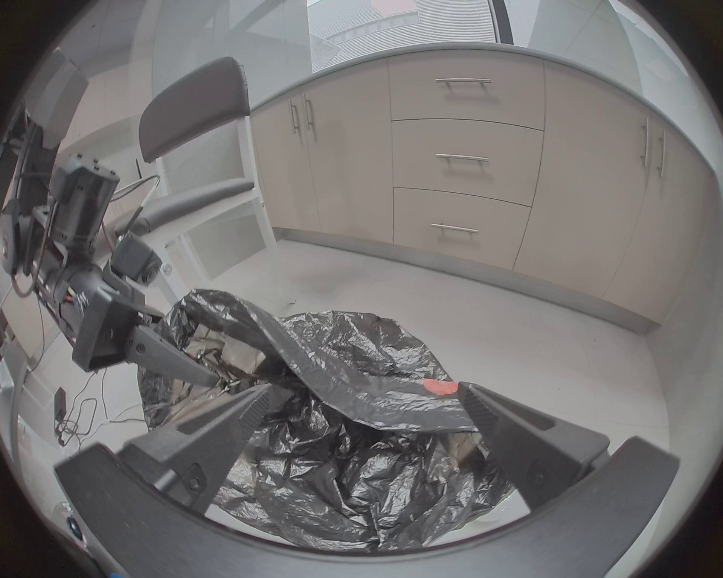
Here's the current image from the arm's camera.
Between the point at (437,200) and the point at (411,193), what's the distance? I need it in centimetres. Somewhere around 9.1 cm.
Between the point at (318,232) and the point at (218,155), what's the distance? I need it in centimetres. Somewhere around 65.6 cm.
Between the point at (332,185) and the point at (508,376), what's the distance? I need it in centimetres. Somewhere around 88.6 cm.
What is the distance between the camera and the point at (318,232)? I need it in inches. Looks like 40.3 in.
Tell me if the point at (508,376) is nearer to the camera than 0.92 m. yes
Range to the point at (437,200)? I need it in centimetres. The point at (437,200) sits about 57.9 cm away.
